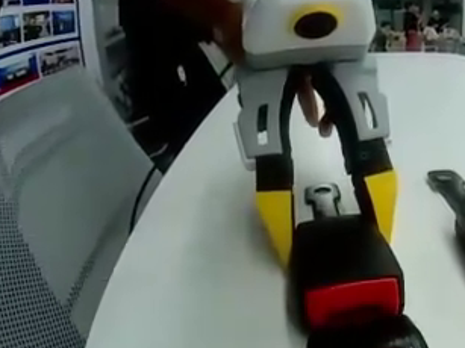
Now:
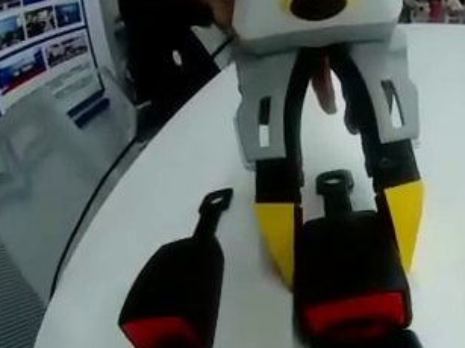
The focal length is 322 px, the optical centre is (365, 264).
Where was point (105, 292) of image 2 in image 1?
[203, 288]
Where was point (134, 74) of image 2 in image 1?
[129, 90]
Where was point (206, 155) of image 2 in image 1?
hidden
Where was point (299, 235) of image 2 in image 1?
moved
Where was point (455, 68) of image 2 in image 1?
out of view
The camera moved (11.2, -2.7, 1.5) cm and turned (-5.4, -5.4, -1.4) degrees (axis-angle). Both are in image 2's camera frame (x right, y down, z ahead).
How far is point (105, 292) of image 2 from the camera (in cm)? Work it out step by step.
Same point in image 1: (203, 288)
Lens distortion: too large to triangulate
Depth by eye ≈ 18.6 cm
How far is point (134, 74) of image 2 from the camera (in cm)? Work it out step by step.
Same point in image 1: (129, 90)
Lens distortion: too large to triangulate
Depth by eye ≈ 86.1 cm
